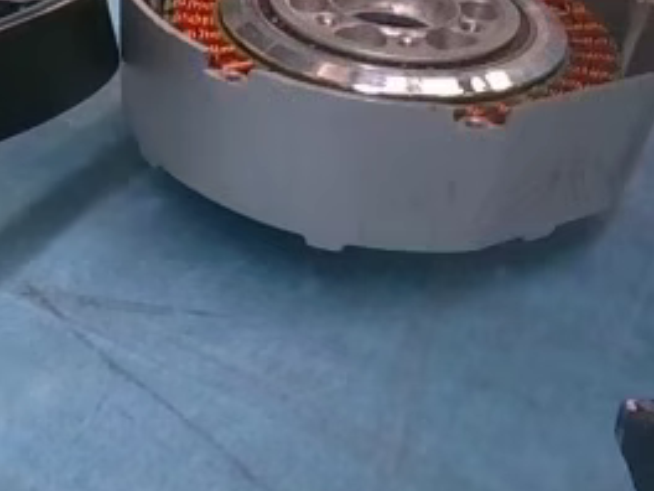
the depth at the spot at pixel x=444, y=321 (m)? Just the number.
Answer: 0.158
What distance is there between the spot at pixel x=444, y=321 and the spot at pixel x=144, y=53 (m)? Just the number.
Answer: 0.063
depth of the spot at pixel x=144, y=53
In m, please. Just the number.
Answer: 0.155
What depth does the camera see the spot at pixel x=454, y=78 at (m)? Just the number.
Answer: 0.156
